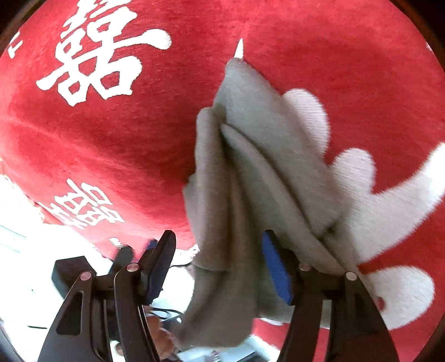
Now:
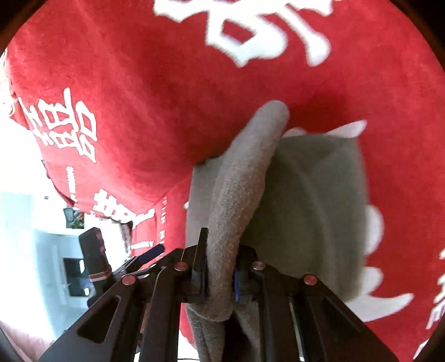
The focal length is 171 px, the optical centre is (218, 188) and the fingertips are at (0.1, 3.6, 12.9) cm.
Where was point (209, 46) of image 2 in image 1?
[108, 99]
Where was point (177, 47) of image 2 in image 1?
[95, 115]
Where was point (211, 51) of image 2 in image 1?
[111, 100]
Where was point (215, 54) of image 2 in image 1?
[115, 99]
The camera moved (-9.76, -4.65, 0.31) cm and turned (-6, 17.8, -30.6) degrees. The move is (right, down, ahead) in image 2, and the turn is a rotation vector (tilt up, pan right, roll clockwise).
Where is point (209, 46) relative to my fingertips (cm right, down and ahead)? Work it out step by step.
In image 1: (108, 99)
Lens distortion: too large to triangulate
Estimated depth ≈ 13.3 cm
Right of the camera ≈ -1.0 cm
Down from the camera ≈ -14.9 cm
From the fingertips = (right, down, depth) - fingertips = (-1.0, -14.9, 13.3) - (0.1, 3.6, 12.9) = (-1.1, -18.5, 0.4) cm
Would closing now pinch that exact spot? no
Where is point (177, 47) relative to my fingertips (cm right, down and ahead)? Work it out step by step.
In image 1: (95, 115)
Lens distortion: too large to triangulate
Estimated depth ≈ 13.3 cm
Right of the camera ≈ -4.4 cm
Down from the camera ≈ -15.1 cm
From the fingertips = (right, down, depth) - fingertips = (-4.4, -15.1, 13.3) - (0.1, 3.6, 12.9) = (-4.5, -18.7, 0.4) cm
Would closing now pinch that exact spot? no
